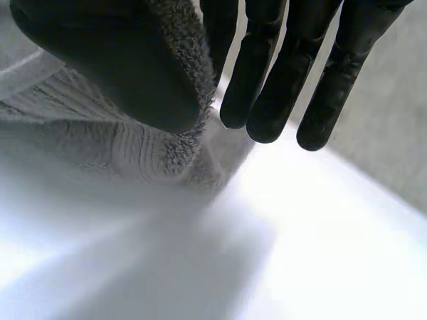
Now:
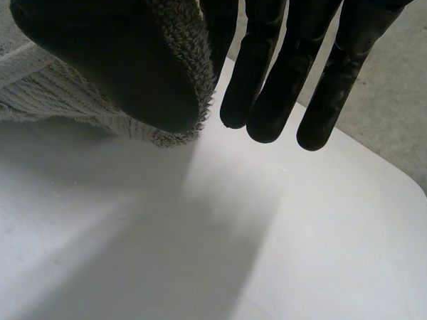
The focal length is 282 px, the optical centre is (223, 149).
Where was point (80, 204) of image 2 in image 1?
out of view
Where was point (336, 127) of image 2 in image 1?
[416, 211]
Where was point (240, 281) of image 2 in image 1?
out of view
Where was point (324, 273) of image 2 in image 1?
out of view
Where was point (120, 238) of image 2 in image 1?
out of view
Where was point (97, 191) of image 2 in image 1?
out of view
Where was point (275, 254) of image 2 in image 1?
out of view
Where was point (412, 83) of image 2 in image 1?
out of view
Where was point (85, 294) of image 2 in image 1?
out of view
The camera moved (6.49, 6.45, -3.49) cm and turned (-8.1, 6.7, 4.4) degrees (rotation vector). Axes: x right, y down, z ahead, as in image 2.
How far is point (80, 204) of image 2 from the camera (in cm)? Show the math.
Same point in image 1: out of view, so can't triangulate
Depth ≈ 16.6 cm
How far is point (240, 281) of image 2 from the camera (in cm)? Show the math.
Same point in image 1: out of view, so can't triangulate
Depth ≈ 17.9 cm
